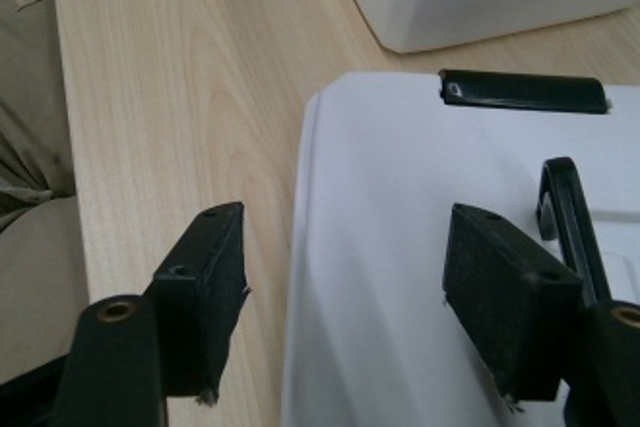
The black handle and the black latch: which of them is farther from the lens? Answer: black latch
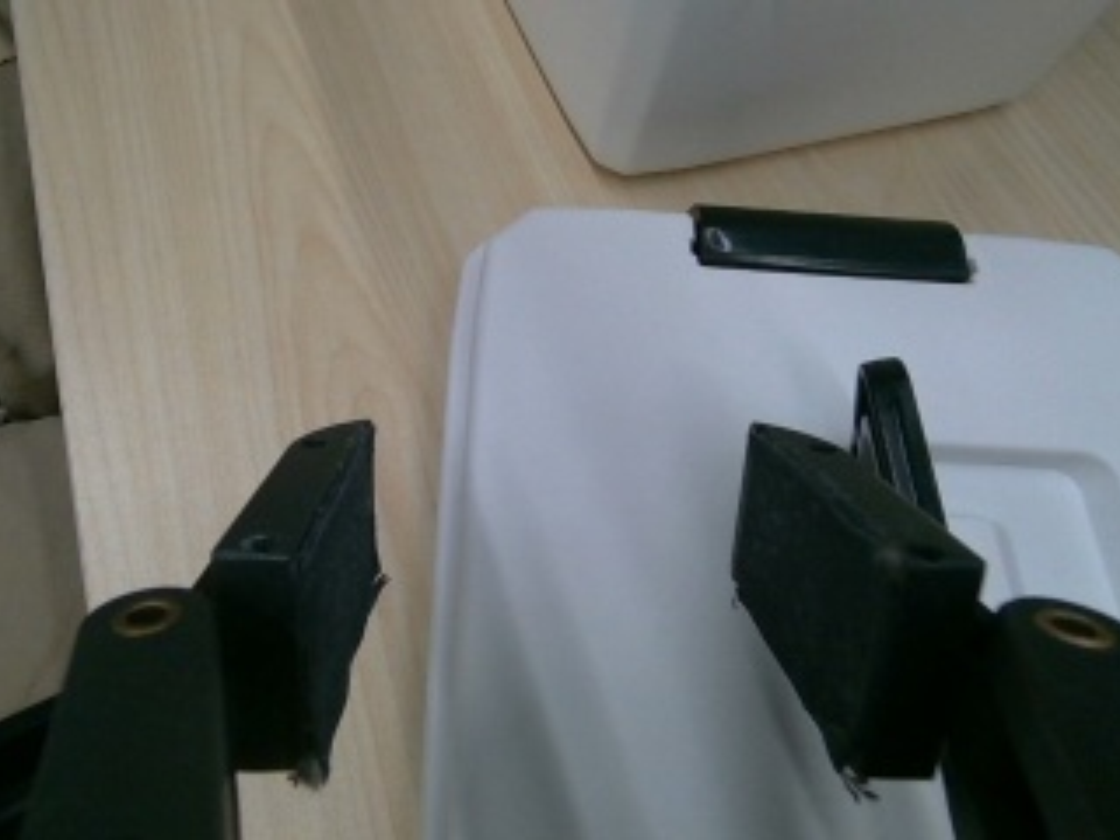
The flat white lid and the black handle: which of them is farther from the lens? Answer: flat white lid
